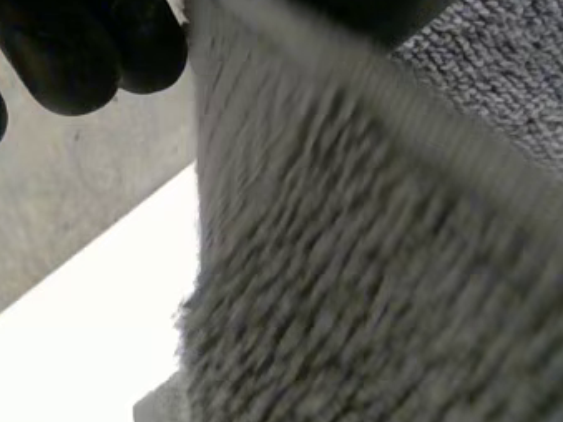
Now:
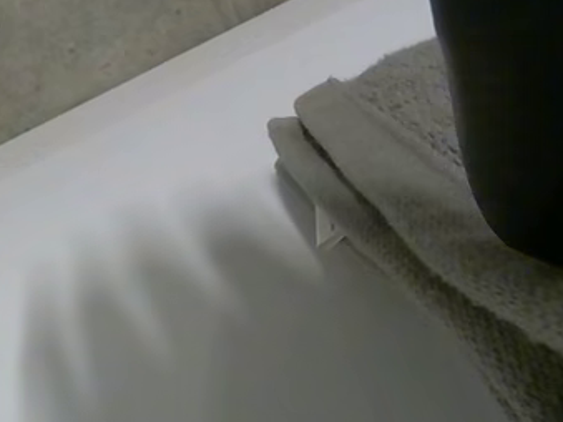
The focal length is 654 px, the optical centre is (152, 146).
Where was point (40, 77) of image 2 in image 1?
[120, 171]
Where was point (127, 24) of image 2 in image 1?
[185, 111]
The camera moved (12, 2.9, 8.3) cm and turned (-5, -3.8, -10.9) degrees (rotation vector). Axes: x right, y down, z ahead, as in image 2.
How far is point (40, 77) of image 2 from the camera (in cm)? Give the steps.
In image 1: (120, 171)
Lens distortion: small
With the camera's turn undone = (120, 171) rotated by (5, 3.8, 10.9) degrees = (164, 112)
Disparity in x = 164 - 40 = 124 px
Pixels from centre = 164 - 152 = 12 px
Depth = (focal length * move right - pixels from centre * move ahead) / disparity = (654 * 12 - 12 * 8.3) / 124 = (7848 - 99.6) / 124 = 7748.4 / 124 = 62.5 cm
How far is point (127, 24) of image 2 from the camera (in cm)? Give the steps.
In image 1: (185, 111)
Lens distortion: small
With the camera's turn undone = (185, 111) rotated by (5, 3.8, 10.9) degrees = (240, 64)
Disparity in x = 240 - 127 = 113 px
Pixels from centre = 240 - 152 = 88 px
Depth = (focal length * move right - pixels from centre * move ahead) / disparity = (654 * 12 - 88 * 8.3) / 113 = (7848 - 730.4) / 113 = 7117.6 / 113 = 63.0 cm
